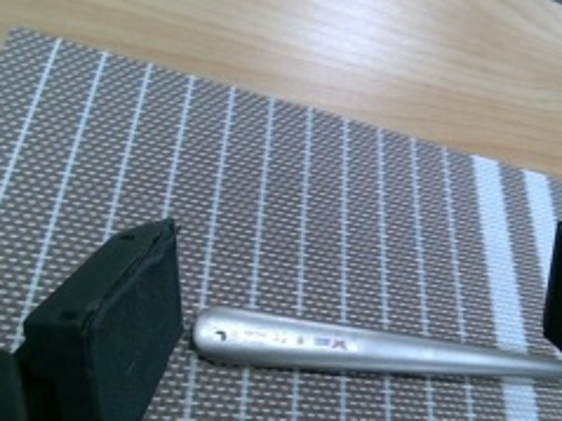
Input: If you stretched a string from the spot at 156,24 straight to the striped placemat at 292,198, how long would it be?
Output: 0.074 m.
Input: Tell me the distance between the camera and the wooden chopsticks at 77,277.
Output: Not visible.
